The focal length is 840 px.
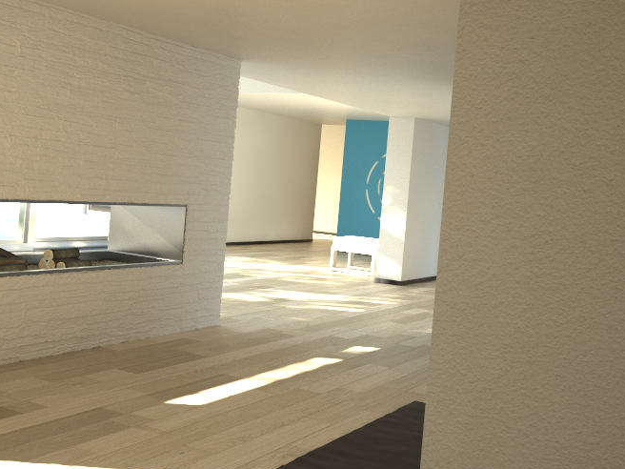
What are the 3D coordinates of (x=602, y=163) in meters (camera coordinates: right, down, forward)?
(0.51, -0.12, 1.49)

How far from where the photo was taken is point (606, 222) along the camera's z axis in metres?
1.49

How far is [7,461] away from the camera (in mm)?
3081

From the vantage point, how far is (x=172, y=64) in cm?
545

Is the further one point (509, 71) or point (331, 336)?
point (331, 336)

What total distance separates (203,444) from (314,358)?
1941 mm

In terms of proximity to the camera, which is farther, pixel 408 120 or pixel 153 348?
pixel 408 120

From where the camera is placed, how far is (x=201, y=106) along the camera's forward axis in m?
5.76

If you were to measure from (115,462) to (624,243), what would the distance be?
228cm

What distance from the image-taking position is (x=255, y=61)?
6.11m

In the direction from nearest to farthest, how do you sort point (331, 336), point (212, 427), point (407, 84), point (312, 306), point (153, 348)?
1. point (212, 427)
2. point (153, 348)
3. point (331, 336)
4. point (407, 84)
5. point (312, 306)

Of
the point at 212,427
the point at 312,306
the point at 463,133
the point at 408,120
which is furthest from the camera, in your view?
the point at 408,120

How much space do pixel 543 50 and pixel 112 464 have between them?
2322 millimetres

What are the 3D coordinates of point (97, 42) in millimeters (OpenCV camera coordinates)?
(-1252, -1118, 4829)

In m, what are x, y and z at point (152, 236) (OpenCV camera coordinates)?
(-1.12, 0.02, 5.90)

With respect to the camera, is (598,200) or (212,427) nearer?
(598,200)

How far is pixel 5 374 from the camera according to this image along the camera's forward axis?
14.1 ft

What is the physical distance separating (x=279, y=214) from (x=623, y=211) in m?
13.2

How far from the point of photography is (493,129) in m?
1.58

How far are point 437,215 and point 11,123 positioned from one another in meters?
7.12

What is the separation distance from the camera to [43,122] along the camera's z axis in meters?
4.52

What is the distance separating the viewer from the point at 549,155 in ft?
5.03

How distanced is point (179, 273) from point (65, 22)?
191 cm
